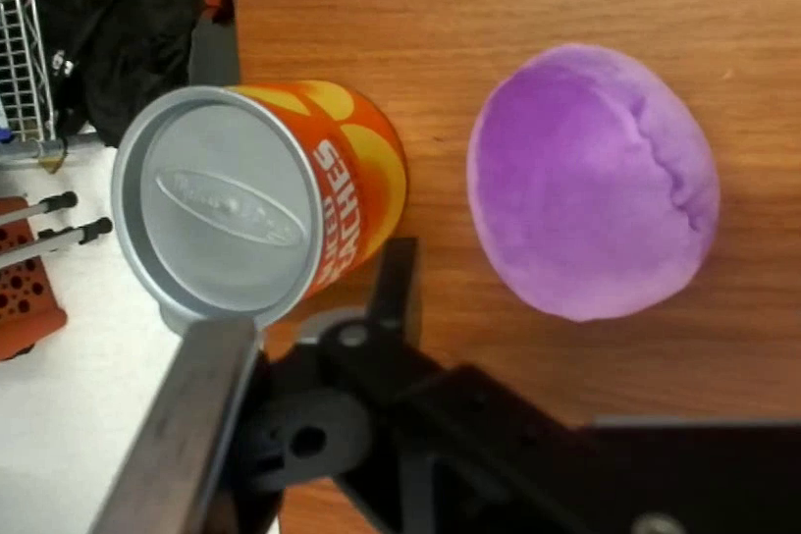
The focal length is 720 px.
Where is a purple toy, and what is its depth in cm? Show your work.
Location: (592, 171)
Edge pixels: (528, 62), (650, 304)
Span in the image = √((650 − 528)² + (304 − 62)²) = 271 px
Physical span ≈ 6.4 cm
Distance = focal length × physical span ÷ span in the image = 720 × 6.4 ÷ 271 = 17.0 cm
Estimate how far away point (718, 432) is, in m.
0.096
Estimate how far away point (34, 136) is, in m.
1.076
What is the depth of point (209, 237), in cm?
19.9
